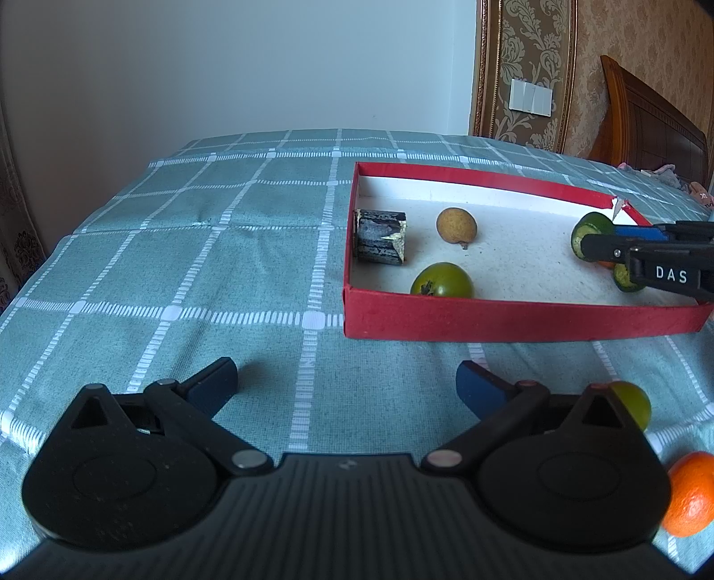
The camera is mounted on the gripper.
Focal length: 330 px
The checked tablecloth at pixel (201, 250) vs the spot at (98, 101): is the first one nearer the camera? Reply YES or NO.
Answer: YES
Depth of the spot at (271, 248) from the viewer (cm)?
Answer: 24.3 cm
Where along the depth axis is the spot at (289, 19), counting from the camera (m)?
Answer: 0.572 m
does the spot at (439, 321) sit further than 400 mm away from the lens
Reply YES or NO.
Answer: NO
